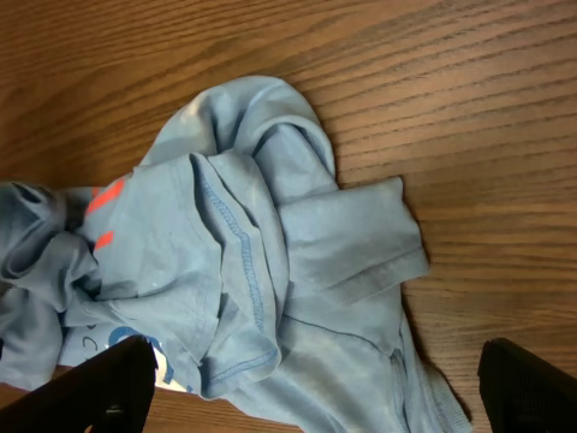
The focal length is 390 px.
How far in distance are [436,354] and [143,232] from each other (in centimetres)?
20.6

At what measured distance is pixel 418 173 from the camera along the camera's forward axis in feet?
0.74

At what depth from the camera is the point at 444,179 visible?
8.74 inches

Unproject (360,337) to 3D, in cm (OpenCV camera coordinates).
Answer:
(4.5, 7.6, 24.4)

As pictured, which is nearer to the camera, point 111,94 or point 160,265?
point 160,265

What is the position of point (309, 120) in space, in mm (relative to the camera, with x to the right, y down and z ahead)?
(12, -54, 219)

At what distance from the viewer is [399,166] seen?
0.23 metres

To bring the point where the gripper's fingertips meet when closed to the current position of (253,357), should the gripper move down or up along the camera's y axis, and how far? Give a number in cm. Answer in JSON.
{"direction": "down", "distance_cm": 6.0}

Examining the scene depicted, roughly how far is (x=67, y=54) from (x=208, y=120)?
156mm

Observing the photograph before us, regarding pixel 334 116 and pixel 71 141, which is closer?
pixel 334 116

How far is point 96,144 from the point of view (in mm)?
305

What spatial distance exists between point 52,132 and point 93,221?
0.274ft

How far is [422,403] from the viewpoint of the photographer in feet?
0.77

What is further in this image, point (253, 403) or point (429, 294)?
point (253, 403)

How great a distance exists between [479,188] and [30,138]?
338 mm

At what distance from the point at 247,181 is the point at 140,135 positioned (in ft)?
0.39

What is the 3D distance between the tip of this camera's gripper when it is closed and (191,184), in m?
0.14

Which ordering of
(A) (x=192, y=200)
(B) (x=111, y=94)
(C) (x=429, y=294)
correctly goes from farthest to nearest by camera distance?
(B) (x=111, y=94), (C) (x=429, y=294), (A) (x=192, y=200)

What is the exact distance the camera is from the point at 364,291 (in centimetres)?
22.7

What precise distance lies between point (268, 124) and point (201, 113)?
38mm

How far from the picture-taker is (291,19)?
0.24 m

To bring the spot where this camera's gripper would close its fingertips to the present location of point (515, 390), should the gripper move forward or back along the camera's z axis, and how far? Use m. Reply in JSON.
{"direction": "back", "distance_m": 0.019}

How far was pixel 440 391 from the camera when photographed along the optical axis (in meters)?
0.24

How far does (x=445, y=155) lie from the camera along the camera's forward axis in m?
0.22

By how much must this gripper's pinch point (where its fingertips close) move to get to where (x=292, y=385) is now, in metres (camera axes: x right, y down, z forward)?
(-0.004, 0.077, 0.164)

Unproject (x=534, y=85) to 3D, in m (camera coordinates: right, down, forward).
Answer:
(0.132, -0.070, 0.198)

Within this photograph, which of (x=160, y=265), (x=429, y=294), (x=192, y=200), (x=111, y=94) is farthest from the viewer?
(x=111, y=94)
